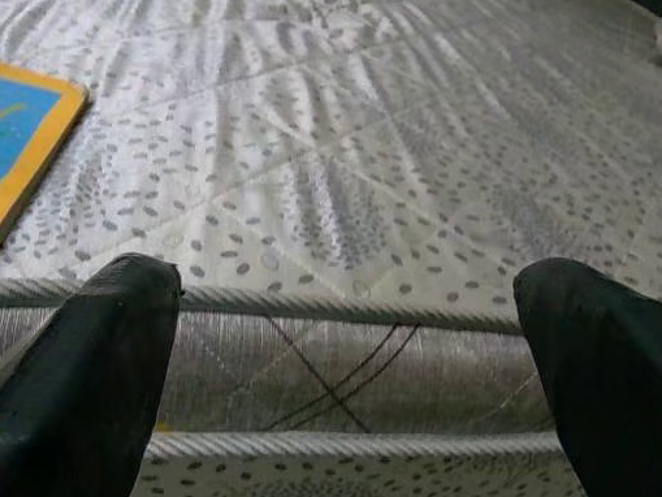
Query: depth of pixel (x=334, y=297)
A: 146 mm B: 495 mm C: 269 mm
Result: C
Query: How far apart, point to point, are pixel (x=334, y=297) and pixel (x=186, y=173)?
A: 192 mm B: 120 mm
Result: B
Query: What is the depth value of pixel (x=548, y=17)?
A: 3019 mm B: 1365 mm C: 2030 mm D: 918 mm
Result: D
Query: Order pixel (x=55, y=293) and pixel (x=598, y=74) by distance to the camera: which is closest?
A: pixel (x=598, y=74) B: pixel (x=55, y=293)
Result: B
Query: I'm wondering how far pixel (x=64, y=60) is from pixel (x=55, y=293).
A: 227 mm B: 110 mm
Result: A
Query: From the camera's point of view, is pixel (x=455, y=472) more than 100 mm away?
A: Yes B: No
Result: A
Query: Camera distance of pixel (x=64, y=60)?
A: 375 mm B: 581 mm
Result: A
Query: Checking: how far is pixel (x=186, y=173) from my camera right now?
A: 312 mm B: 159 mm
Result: A
